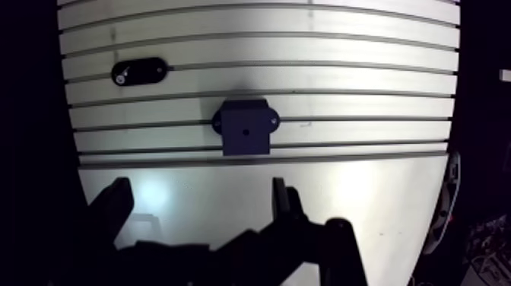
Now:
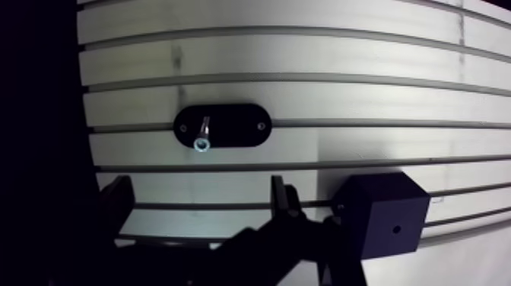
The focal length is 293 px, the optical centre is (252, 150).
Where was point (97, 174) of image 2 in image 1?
[69, 110]
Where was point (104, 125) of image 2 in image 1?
[73, 78]
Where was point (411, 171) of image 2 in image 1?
[273, 98]
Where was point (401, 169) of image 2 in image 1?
[265, 96]
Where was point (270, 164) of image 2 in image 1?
[168, 95]
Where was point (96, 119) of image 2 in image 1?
[68, 74]
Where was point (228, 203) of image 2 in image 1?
[146, 123]
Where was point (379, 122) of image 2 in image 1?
[243, 63]
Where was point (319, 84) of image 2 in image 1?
[196, 41]
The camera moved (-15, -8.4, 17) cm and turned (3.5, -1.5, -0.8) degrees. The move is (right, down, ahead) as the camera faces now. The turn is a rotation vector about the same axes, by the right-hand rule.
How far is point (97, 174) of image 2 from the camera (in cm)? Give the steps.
Match in image 1: (69, 110)
Lens distortion: too large to triangulate
Depth by eye ≈ 33.0 cm
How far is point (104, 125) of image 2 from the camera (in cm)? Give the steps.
Match in image 1: (73, 78)
Lens distortion: too large to triangulate
Depth by eye ≈ 31.6 cm
